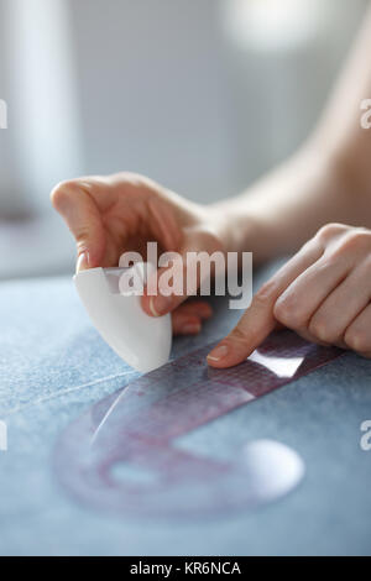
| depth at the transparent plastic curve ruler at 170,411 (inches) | 20 |
